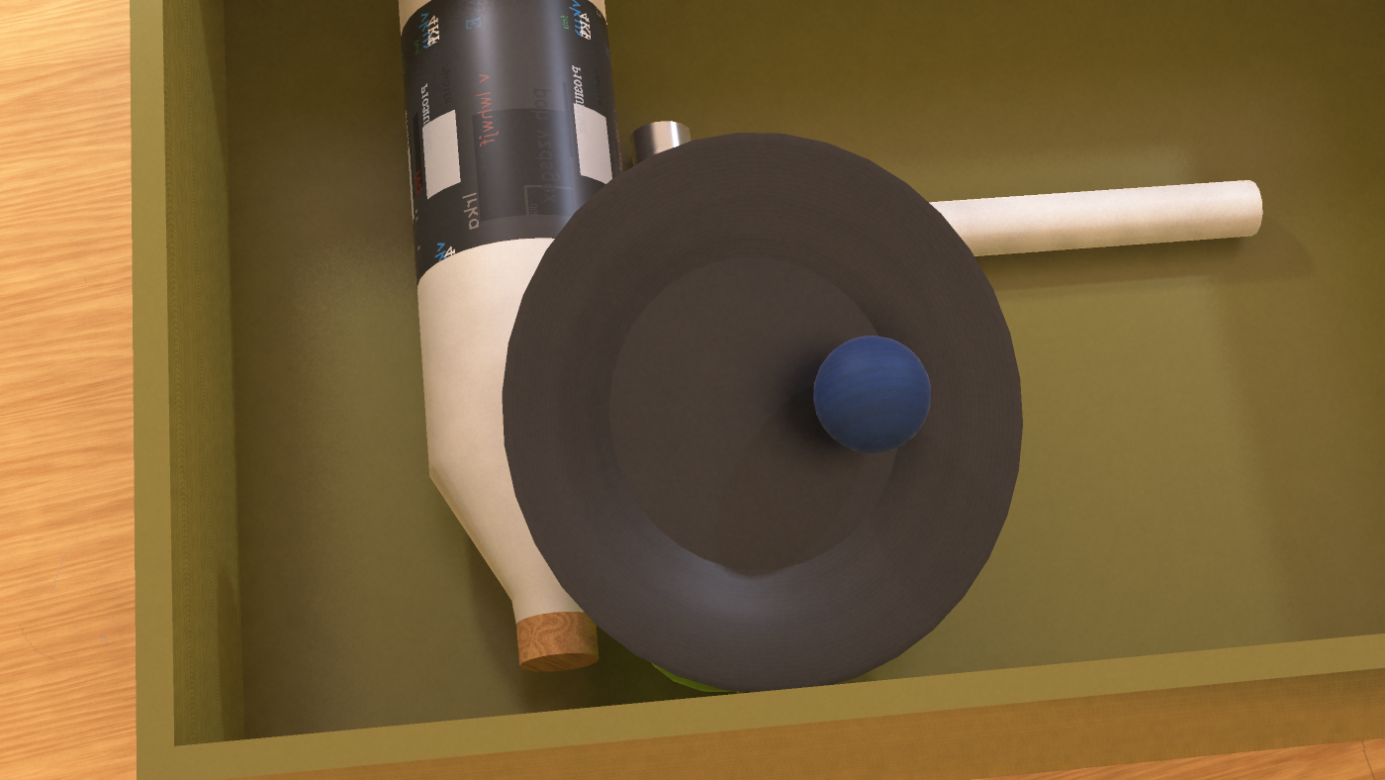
From where the picture was taken, the ball located at <872, 394> is about 0.661 metres away.
Measured from the camera, the plate located at <724, 430> is 0.684 metres away.
Given the point at <1361, 160> and the bottle located at <483, 241>, the farther one from the lens is the point at <1361, 160>.
The camera sees the point at <990, 572> at a depth of 0.781 metres.
In the real scene, the point at <1339, 400> and the ball located at <872, 394> are separated by 0.275 metres, point to point.
Between the plate located at <724, 430> and the point at <1185, 711>, the distance is 0.189 metres.
The point at <1278, 634> has a depth from the camera of 0.783 metres.
